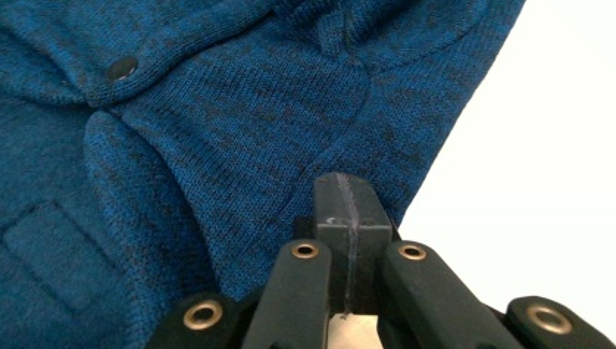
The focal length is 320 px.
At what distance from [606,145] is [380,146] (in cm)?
10.1

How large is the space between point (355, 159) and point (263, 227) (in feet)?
0.12

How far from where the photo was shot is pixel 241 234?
0.09m

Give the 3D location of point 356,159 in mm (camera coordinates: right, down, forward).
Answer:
(16, -5, 106)

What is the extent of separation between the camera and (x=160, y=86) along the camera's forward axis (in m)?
0.12

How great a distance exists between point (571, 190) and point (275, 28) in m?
0.14

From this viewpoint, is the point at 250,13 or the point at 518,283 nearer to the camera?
the point at 518,283

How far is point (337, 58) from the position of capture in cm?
12.7

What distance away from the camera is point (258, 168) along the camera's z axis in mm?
102

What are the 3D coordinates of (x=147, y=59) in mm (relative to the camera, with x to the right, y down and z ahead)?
(-63, -45, 125)

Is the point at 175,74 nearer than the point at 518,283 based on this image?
No

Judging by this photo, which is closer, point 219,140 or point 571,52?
point 219,140

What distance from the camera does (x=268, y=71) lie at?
0.415ft

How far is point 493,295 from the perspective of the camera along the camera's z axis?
90 millimetres

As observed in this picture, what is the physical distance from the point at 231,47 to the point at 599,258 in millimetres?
161

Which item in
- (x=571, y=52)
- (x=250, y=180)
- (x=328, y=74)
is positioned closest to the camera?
(x=250, y=180)

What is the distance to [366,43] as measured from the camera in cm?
13.0

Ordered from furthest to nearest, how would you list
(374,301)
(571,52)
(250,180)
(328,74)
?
(571,52) > (328,74) > (250,180) > (374,301)

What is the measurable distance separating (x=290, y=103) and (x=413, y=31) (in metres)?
0.06

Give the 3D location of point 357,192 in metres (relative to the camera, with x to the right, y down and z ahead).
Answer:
(0.014, 0.005, 0.089)

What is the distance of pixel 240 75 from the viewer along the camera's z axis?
0.405ft

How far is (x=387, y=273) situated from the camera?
66 mm

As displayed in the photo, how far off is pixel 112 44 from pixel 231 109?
2.69 inches
